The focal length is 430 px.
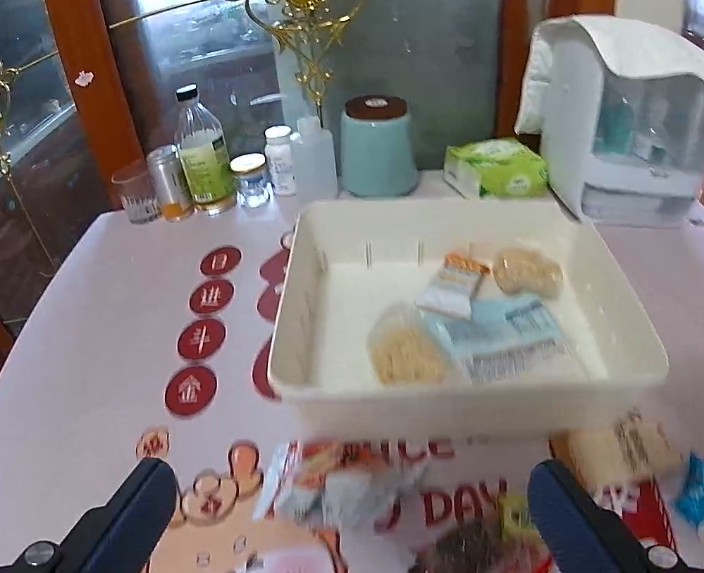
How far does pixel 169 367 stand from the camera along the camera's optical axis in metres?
0.420

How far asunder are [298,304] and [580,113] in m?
0.436

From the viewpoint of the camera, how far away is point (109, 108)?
1.915 feet

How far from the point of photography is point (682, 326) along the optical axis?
0.412 meters

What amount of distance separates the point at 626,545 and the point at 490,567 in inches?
8.75

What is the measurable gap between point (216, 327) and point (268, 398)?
117mm

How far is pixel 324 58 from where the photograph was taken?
603 millimetres

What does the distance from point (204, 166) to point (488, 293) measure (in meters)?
0.424

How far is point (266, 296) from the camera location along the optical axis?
1.605ft

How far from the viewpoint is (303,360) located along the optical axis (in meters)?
0.388

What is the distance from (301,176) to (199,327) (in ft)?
0.885

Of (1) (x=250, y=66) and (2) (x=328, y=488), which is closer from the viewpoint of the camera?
(2) (x=328, y=488)

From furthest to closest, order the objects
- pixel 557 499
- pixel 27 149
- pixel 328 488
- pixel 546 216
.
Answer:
pixel 27 149 → pixel 546 216 → pixel 328 488 → pixel 557 499

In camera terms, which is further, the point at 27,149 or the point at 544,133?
the point at 27,149

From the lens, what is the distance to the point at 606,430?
0.316m

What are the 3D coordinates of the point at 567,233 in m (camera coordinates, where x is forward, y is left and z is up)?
(0.460, -0.250, 0.067)

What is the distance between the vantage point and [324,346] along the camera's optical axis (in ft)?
1.395

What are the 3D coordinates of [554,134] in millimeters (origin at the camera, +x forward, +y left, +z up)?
(562, -295, 231)

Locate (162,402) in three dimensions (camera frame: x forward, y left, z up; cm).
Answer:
(38.6, 18.6, -11.0)

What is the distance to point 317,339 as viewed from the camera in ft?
1.413

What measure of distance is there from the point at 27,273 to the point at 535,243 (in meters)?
1.056

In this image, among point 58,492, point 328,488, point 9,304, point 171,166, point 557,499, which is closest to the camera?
point 557,499

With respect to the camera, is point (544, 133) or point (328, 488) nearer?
point (328, 488)
